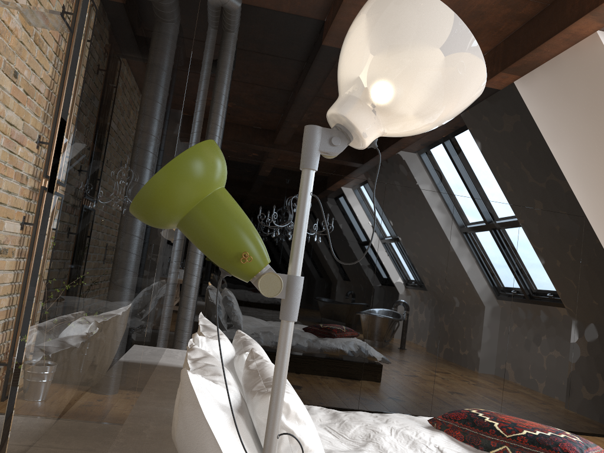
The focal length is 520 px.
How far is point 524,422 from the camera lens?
2.51m

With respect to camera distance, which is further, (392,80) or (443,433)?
(443,433)

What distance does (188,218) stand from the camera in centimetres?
82

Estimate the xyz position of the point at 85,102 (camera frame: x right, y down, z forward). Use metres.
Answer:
(-0.32, -0.18, 0.77)

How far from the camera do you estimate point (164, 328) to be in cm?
294

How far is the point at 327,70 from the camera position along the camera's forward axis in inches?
183

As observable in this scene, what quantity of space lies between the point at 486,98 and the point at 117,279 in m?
4.45

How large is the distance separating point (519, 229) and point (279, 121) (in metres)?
2.43

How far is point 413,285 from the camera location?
4.65 m

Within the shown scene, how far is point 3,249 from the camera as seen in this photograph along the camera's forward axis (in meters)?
3.20

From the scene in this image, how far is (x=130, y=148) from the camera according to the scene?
3.81 feet

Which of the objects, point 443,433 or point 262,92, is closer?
point 443,433

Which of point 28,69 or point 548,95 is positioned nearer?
point 28,69

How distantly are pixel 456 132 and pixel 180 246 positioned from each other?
9.39ft

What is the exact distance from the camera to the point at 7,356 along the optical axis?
11.6ft

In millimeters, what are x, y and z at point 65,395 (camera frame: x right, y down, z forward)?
(-416, 297, 918)

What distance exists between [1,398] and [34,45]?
7.31 feet

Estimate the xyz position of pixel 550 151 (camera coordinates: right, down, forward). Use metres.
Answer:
(2.36, -0.71, 4.97)

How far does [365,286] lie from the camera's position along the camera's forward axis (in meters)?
4.58

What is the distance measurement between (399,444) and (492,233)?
2.95 metres

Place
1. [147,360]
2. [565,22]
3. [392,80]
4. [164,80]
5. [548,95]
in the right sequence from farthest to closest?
[548,95]
[565,22]
[147,360]
[164,80]
[392,80]

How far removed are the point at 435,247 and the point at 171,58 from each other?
11.7ft

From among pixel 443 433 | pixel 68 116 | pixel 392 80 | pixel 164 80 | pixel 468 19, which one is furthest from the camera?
pixel 468 19
